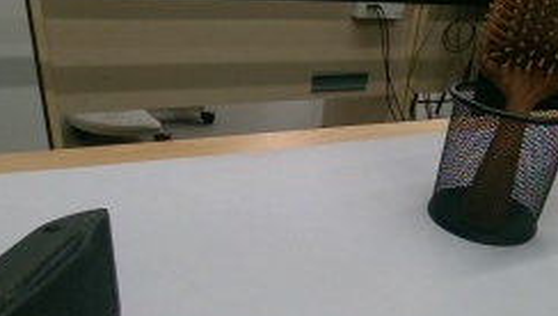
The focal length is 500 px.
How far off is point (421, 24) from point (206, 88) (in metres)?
0.760

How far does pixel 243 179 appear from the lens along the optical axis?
1.403 ft

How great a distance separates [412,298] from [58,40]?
129.4 centimetres

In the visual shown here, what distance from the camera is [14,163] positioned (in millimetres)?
483

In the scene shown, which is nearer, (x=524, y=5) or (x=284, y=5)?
(x=524, y=5)

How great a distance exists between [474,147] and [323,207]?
121mm

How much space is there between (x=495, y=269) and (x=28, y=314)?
317 millimetres

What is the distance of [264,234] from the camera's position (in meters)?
0.347

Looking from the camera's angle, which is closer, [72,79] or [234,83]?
[72,79]

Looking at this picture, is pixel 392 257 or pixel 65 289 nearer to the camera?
pixel 65 289

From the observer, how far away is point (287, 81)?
164.1 centimetres

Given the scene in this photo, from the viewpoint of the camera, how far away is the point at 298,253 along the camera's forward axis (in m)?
0.329

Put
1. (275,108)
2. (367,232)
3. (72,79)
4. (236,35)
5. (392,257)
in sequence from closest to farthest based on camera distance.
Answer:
(392,257) → (367,232) → (72,79) → (236,35) → (275,108)

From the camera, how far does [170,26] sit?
1.428 meters

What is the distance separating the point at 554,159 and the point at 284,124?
203.8cm

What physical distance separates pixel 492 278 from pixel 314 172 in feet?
0.599

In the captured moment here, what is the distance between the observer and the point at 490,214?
1.131ft

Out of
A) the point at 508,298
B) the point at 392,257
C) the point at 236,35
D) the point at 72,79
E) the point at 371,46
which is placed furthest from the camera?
the point at 371,46

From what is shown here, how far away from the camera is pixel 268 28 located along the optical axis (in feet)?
5.056

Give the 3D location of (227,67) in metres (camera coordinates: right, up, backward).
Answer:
(-0.155, 0.273, -1.547)

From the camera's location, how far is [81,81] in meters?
1.406

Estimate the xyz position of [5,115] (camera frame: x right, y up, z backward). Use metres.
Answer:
(-0.708, 0.108, -1.321)

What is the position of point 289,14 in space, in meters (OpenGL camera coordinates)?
(0.033, 0.431, -1.545)
